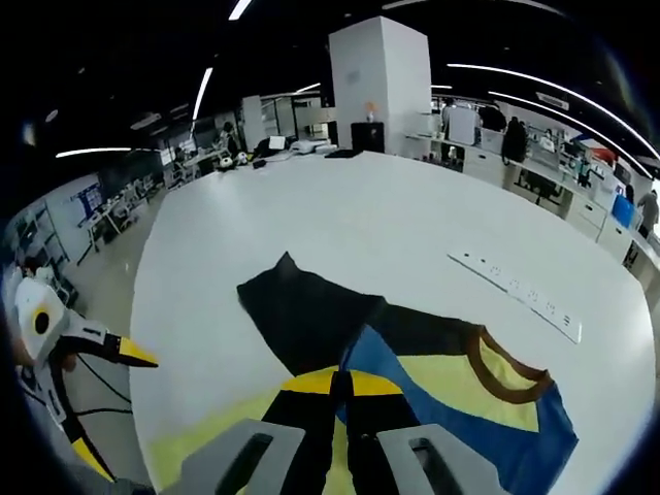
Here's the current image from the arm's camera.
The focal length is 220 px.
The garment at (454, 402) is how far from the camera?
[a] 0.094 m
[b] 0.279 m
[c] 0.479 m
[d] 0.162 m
[d]

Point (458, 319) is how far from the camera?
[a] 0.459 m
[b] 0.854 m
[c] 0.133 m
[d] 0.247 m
[d]

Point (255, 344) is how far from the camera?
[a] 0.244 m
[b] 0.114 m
[a]

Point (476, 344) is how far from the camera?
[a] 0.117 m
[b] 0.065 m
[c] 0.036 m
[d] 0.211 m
[d]

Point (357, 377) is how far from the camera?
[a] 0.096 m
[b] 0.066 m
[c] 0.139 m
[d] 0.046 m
[a]

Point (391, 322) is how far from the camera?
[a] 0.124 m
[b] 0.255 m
[b]

